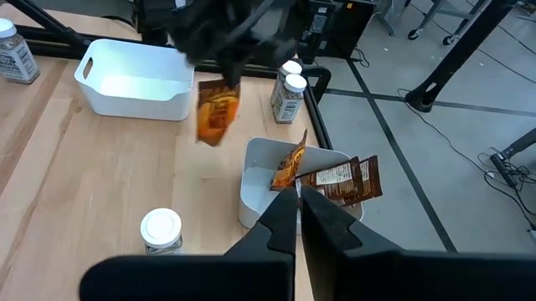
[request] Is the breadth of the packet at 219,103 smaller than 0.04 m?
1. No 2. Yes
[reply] 1.
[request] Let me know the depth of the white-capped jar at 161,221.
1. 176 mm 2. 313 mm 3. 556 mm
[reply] 2.
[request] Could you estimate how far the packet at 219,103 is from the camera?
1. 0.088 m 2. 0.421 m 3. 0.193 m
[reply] 2.
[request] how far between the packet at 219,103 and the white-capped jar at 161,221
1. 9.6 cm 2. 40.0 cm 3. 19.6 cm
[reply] 3.
